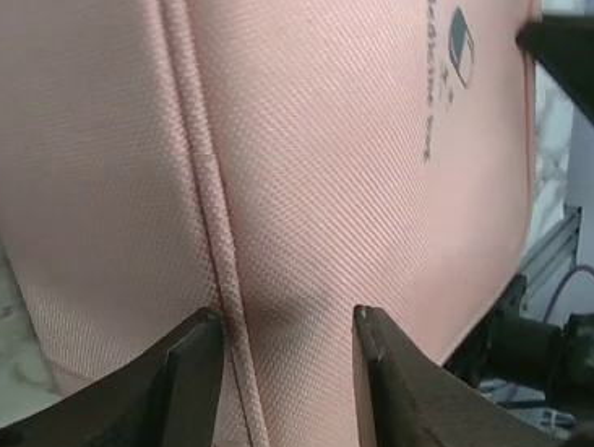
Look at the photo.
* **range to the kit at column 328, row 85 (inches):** 6
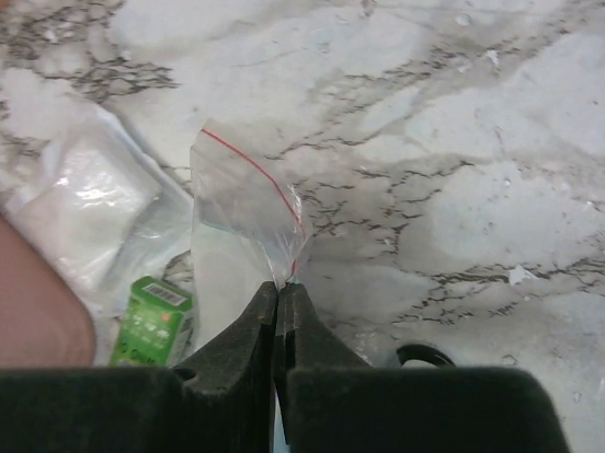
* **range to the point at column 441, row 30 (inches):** 7
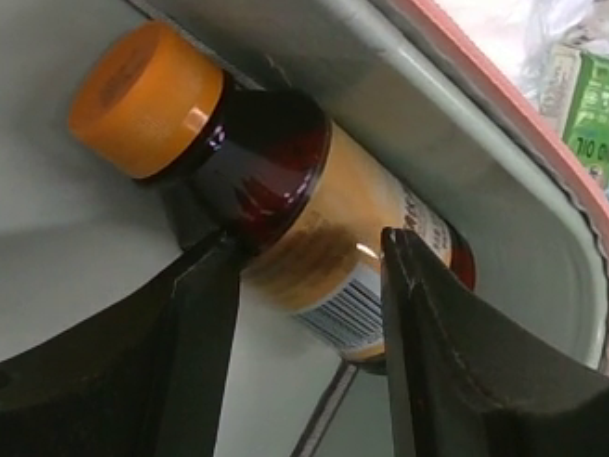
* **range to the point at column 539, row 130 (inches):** 5
